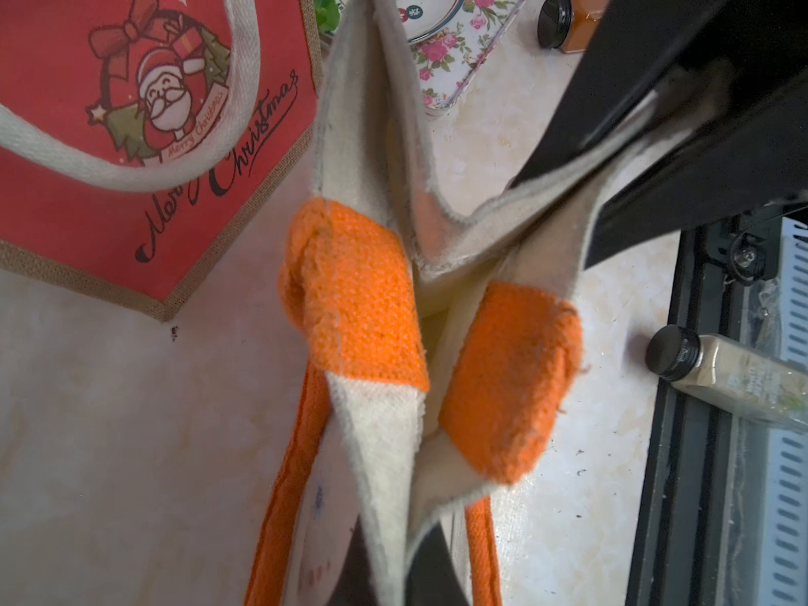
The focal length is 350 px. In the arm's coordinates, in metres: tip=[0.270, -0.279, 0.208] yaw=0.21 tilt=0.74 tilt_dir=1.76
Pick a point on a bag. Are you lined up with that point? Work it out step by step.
Bag: pixel (155, 99)
Going straight down, the gripper lands at: (385, 430)
Gap right in the image ≈ -0.144 m
Gap up in the image ≈ 0.190 m
Image right, in the arm's axes = (cos(yaw), sin(yaw)) = (cos(0.21), sin(0.21)) = (0.978, 0.208)
Image up, in the arm's axes = (-sin(yaw), cos(yaw)) = (-0.208, 0.978)
Move = gap right * image right + gap up * image up = -0.144 * (0.978, 0.208) + 0.190 * (-0.208, 0.978) = (-0.180, 0.156) m
Goal = tip + move = (0.270, -0.279) + (-0.180, 0.156) = (0.090, -0.123) m
Distance to move = sqrt((-0.180)^2 + 0.156^2) = 0.238 m
Lined up (within 0.02 m)? 0.238 >= 0.02, so no
